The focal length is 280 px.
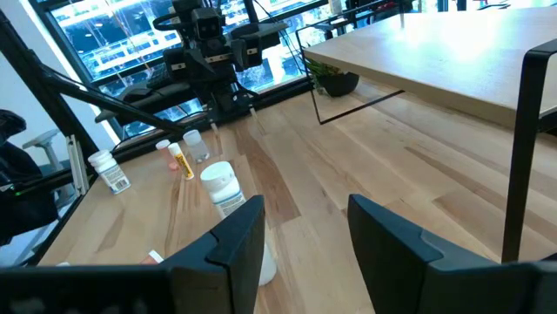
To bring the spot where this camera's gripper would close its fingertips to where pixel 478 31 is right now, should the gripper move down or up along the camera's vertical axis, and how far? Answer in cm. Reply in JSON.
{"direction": "up", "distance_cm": 15.1}

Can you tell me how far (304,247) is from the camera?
0.315 meters

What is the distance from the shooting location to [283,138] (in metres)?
0.563

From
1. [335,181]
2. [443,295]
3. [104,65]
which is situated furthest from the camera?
[104,65]

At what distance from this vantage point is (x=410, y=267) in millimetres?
64

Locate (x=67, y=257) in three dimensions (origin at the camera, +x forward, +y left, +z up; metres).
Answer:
(0.422, 0.329, -0.150)

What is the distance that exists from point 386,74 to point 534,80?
0.135m

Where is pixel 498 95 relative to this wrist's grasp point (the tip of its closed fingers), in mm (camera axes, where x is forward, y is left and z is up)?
(60, -119, 56)

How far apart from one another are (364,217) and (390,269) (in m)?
0.018

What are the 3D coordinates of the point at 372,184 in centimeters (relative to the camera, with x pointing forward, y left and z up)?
(37.3, -11.7, -3.5)

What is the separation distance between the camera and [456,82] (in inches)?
7.93

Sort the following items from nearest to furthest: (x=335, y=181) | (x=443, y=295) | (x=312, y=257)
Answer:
1. (x=443, y=295)
2. (x=312, y=257)
3. (x=335, y=181)

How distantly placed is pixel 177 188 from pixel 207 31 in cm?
29.4

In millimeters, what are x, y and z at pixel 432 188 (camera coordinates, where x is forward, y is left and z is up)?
(338, -178, -37)

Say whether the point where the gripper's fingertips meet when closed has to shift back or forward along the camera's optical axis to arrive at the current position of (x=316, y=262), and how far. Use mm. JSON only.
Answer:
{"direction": "forward", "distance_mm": 185}

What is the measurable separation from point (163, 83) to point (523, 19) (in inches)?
24.96

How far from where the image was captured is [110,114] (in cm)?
68.3

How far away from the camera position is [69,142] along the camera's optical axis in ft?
2.160

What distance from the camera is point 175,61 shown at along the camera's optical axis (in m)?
0.528

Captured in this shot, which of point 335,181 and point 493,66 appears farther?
point 335,181

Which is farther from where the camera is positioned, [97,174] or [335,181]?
[97,174]

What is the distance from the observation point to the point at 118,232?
1.454ft

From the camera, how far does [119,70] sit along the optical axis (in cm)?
163.4

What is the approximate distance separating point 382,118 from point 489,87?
0.342 m

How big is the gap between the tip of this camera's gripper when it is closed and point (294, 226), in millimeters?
247

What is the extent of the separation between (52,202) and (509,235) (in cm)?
196.7

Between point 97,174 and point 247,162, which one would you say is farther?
point 97,174
